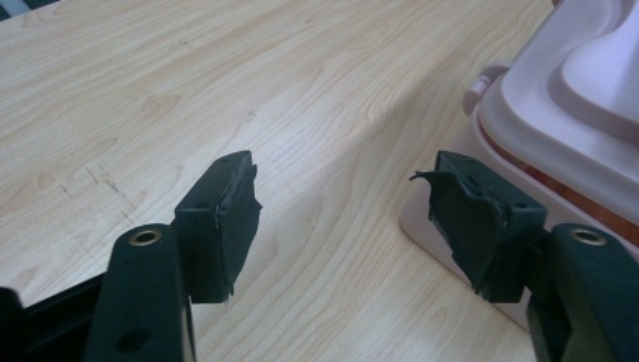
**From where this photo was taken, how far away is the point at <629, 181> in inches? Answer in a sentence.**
It's roughly 5.3 inches from the lens.

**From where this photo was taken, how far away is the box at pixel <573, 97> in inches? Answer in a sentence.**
It's roughly 5.8 inches from the lens.

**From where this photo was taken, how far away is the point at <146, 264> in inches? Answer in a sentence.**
It's roughly 2.5 inches from the lens.

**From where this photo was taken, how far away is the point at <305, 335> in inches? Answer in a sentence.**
It's roughly 8.8 inches from the lens.

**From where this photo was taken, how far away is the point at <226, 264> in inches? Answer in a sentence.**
It's roughly 3.1 inches from the lens.

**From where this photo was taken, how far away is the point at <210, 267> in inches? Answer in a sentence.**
It's roughly 3.0 inches from the lens.

